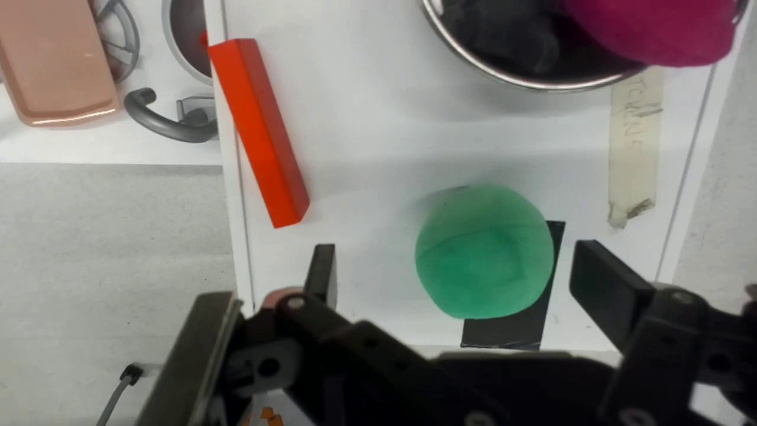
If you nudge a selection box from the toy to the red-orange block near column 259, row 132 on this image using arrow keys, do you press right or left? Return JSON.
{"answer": "left"}
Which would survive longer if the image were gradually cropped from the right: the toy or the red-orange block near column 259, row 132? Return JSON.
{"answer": "the red-orange block"}
